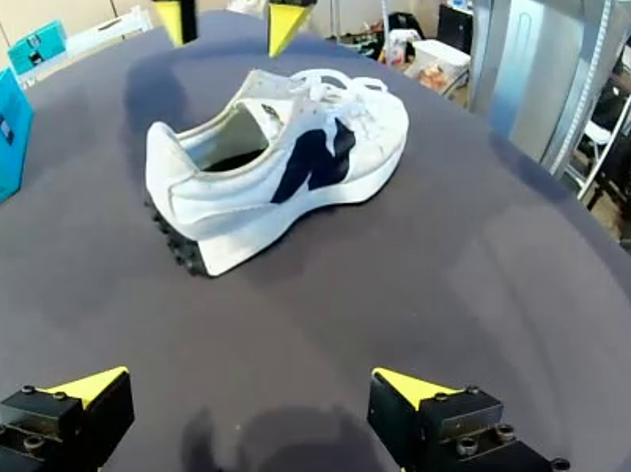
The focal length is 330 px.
**Question:** depth from camera for point [306, 66]
Roughly is fine.
**Answer:** 0.53 m

**Question:** I want to know how far point [439, 254] is from the camera. Roughly is fine.
**Answer:** 0.29 m

**Question:** Which one is less deep in the scene, point [238, 41] or point [268, 183]?
**Answer:** point [268, 183]

**Question:** What distance is point [479, 236] from the camera at? Roughly is fine.
**Answer:** 0.30 m

**Question:** Check which of point [129, 184] and point [235, 131] is farther from the camera.
**Answer:** point [129, 184]

**Question:** how far is it point [235, 131] to point [306, 66]
Roughly is fine.
**Answer:** 0.33 m

